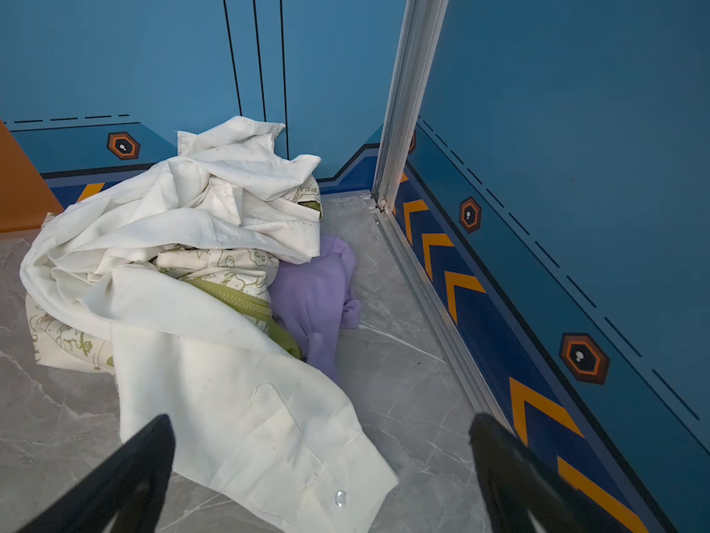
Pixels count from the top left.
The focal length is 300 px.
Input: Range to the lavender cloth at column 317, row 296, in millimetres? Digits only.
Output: 372
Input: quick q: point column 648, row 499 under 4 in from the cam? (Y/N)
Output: N
